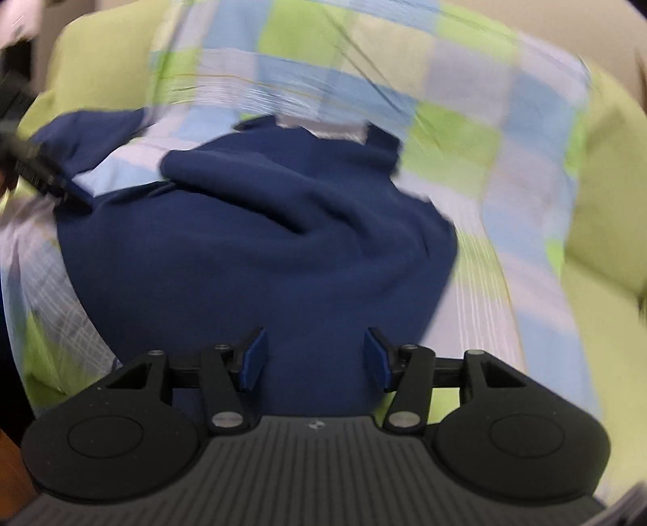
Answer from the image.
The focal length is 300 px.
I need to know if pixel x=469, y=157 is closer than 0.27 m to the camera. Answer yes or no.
no
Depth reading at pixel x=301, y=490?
0.04 m
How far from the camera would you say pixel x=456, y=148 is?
0.48 m
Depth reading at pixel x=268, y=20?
0.47 m
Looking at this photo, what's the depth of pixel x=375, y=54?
0.46 m
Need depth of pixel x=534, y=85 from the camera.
0.38 m
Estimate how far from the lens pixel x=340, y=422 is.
0.06 m
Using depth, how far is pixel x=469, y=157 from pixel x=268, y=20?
0.50 m
